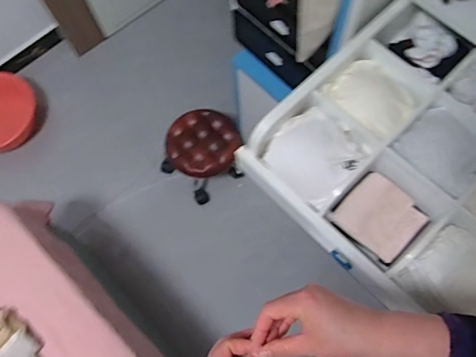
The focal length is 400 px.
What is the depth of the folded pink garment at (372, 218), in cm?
61.9
